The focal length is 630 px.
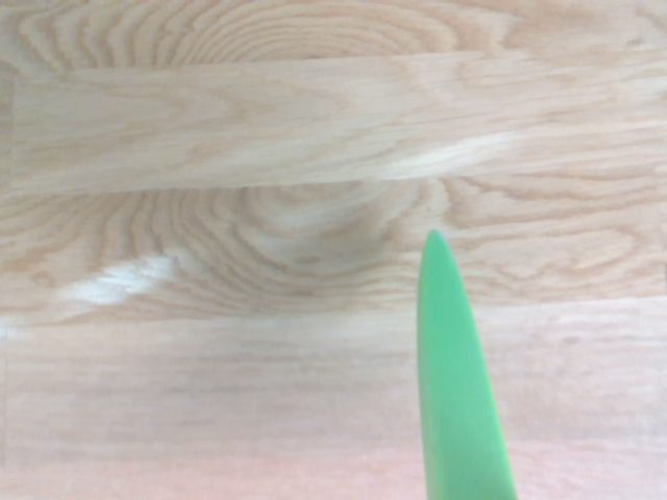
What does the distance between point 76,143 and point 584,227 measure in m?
0.20

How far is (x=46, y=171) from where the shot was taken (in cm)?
24.9

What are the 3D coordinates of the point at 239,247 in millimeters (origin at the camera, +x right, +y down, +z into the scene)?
(-37, 1, 243)

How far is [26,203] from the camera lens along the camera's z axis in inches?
9.73

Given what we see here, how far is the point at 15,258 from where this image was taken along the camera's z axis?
0.801ft

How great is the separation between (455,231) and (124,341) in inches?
5.21

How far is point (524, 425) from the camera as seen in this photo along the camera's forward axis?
9.14 inches

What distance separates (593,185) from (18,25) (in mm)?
237

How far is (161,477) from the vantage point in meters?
0.23

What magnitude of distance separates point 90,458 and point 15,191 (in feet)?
0.35

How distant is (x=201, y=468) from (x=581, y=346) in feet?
0.48

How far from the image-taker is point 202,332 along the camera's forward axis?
0.785 feet

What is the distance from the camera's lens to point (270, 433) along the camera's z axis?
0.766ft

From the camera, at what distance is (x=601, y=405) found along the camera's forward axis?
9.15 inches

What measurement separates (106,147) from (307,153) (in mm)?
79

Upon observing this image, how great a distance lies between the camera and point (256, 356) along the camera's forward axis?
9.35 inches

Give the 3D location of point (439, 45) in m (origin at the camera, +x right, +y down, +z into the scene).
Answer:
(0.042, -0.079, 0.253)

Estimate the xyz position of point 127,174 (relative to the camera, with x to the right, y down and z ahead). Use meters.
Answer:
(-0.081, -0.027, 0.248)
